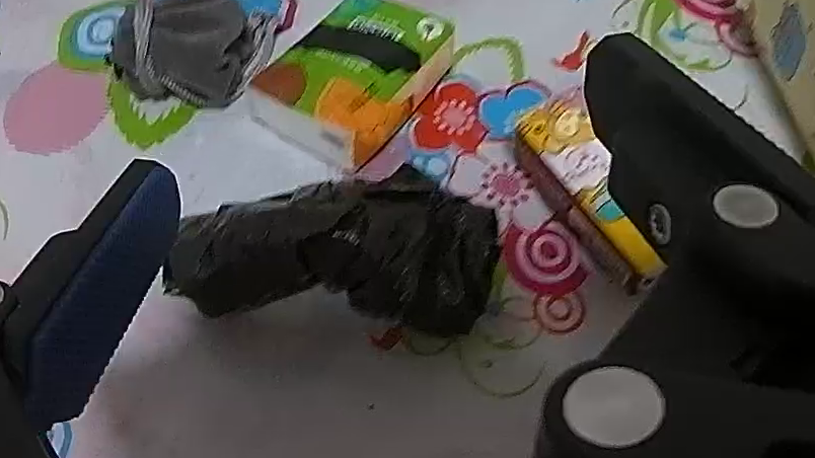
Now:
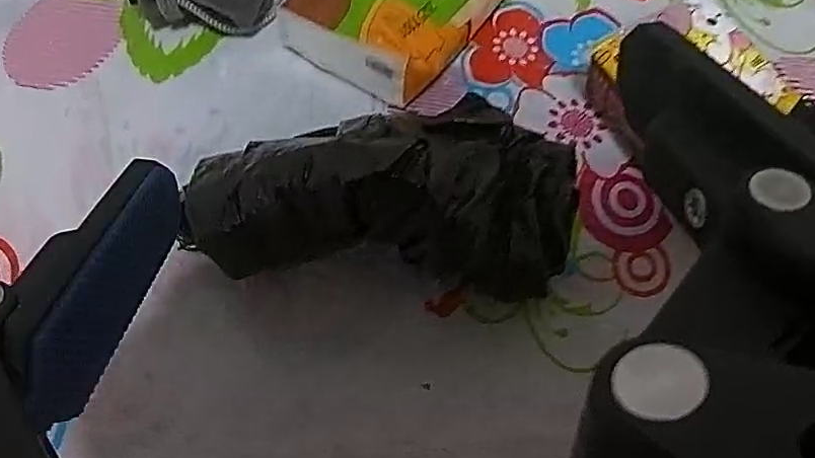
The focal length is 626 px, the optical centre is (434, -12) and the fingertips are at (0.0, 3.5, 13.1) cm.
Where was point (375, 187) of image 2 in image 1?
[321, 244]
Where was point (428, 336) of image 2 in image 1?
[373, 366]
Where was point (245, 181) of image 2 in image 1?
[217, 238]
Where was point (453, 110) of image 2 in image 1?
[391, 178]
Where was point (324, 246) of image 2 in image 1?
[284, 290]
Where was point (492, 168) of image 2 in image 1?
[420, 228]
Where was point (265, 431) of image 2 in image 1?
[236, 445]
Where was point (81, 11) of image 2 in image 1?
[72, 83]
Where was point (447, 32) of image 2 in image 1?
[391, 108]
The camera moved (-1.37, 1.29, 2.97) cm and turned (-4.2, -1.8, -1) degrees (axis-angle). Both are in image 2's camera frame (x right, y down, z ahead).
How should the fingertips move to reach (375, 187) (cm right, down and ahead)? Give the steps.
Match in image 1: (321, 244)
Lens distortion: too large to triangulate
Depth ~ 13.6 cm
Right of the camera ~ -1.3 cm
Down from the camera ~ 4.5 cm
From the fingertips = (right, down, depth) - fingertips = (-1.3, 4.5, 13.6) - (0.0, 3.5, 13.1) = (-1.3, 1.0, 0.5) cm
Would closing now pinch that exact spot? maybe
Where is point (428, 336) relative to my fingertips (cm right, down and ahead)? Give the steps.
Match in image 1: (373, 366)
Lens distortion: too large to triangulate
Depth ~ 14.1 cm
Right of the camera ~ -0.2 cm
Down from the camera ~ 8.8 cm
From the fingertips = (right, down, depth) - fingertips = (-0.2, 8.8, 14.1) - (0.0, 3.5, 13.1) = (-0.2, 5.3, 1.0) cm
Would closing now pinch that exact spot? no
